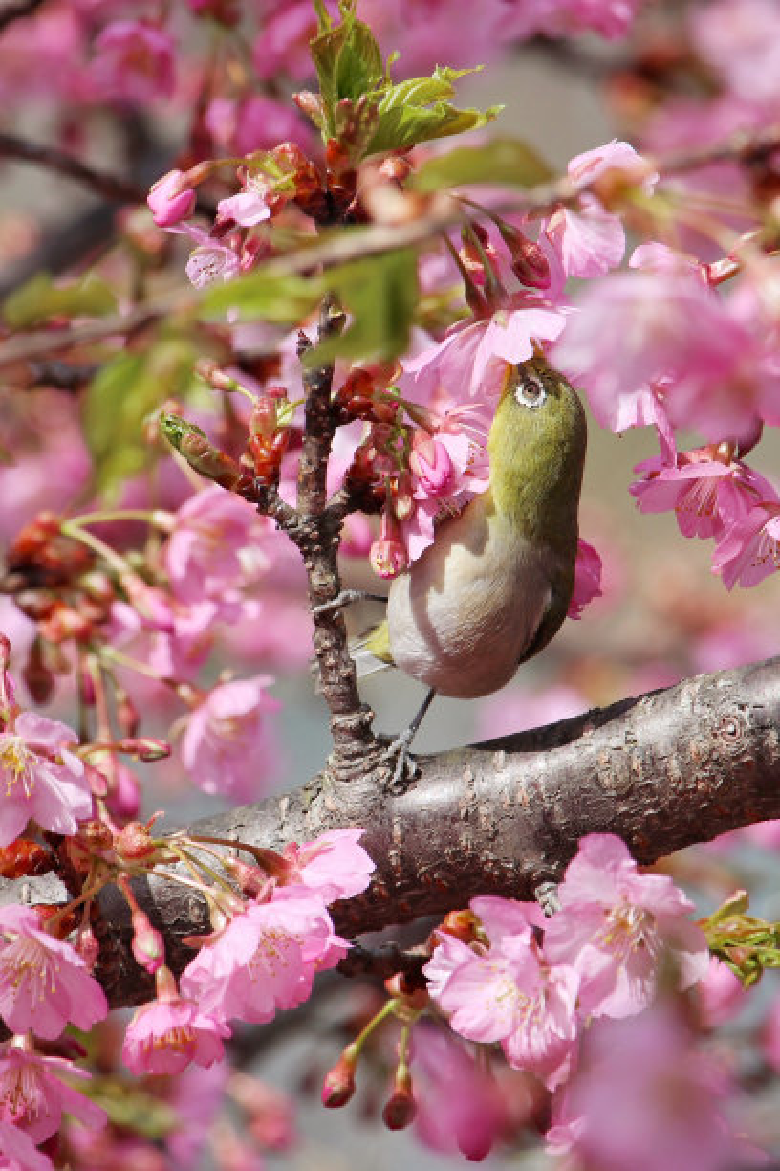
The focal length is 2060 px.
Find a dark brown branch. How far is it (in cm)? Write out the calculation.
Location: (325, 565)
Edges: (325, 301), (345, 775)
Span in the image = √((345 − 325)² + (775 − 301)²) = 474 px
True span ≈ 9.9 cm
Distance = focal length × true span / span in the image = 2060 × 9.9 / 474 = 43.0 cm
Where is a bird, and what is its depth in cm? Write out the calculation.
Location: (494, 555)
Edges: (394, 781), (566, 383)
Span in the image = √((566 − 394)² + (781 − 383)²) = 434 px
True span ≈ 10.0 cm
Distance = focal length × true span / span in the image = 2060 × 10.0 / 434 = 47.5 cm
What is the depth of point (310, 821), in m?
0.448
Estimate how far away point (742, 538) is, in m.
0.439
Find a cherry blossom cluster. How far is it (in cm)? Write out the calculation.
Location: (564, 1022)
Edges: (327, 1076), (740, 995)
Span in the image = √((740 − 327)² + (1076 − 995)²) = 421 px
True span ≈ 8.3 cm
Distance = focal length × true span / span in the image = 2060 × 8.3 / 421 = 40.6 cm
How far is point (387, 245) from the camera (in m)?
0.313
